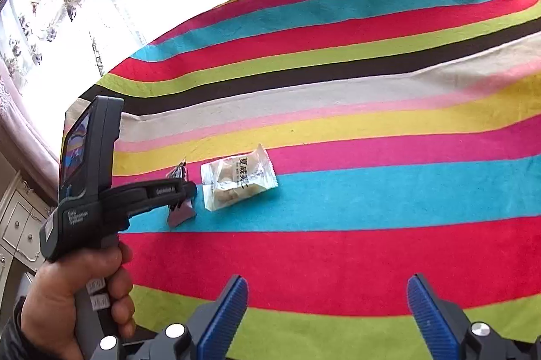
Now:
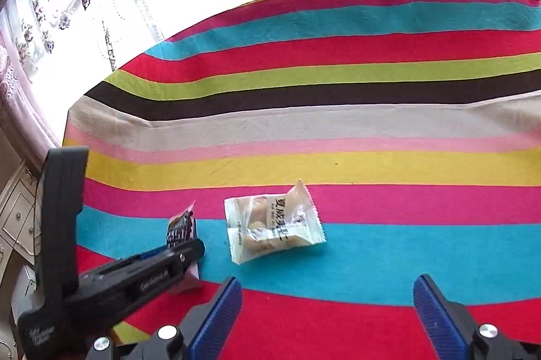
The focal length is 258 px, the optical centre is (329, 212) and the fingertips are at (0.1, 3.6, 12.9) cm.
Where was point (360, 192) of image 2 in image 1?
[309, 149]
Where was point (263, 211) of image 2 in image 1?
[229, 169]
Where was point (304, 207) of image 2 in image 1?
[263, 164]
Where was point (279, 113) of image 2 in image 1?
[248, 97]
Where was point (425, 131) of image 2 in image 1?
[370, 98]
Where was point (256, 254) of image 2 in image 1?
[225, 203]
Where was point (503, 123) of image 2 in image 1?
[443, 84]
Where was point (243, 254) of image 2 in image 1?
[215, 202]
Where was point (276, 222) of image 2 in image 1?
[240, 176]
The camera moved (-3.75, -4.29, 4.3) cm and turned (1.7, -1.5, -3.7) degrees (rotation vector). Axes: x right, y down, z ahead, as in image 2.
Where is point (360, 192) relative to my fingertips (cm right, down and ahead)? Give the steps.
In image 1: (309, 149)
Lens distortion: small
With the camera's turn undone = (309, 149) rotated by (-1.7, 1.5, 3.7) degrees = (320, 156)
Parallax in x = 320 − 360 = -40 px
Pixels from centre = 320 − 329 = -9 px
Depth = (focal length × move right − pixels from centre × move ahead) ÷ parallax = (258 × (-3.75) − (-9) × 4.3) ÷ (-40) = (-967.5 − (-38.7)) ÷ (-40) = -928.8 ÷ (-40) = 23.2 cm
Right of the camera = (x − centre x) × depth ÷ focal length = (360 − 329) × 23.2 ÷ 258 = 2.8 cm
Down from the camera = (y − centre y) × depth ÷ focal length = (192 − 212) × 23.2 ÷ 258 = -1.8 cm
From the fingertips = (right, down, depth) − fingertips = (2.8, -1.8, 23.2) − (0.1, 3.6, 12.9) = (2.7, -5.4, 10.3) cm
Would closing now pinch that exact spot? no
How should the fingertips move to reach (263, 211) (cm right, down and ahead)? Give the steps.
In image 1: (229, 169)
Lens distortion: too large to triangulate
Depth ≈ 20.9 cm
Right of the camera ≈ -5.5 cm
Down from the camera ≈ -0.1 cm
From the fingertips = (right, down, depth) − fingertips = (-5.5, -0.1, 20.9) − (0.1, 3.6, 12.9) = (-5.6, -3.7, 8.0) cm
Would closing now pinch that exact spot? no
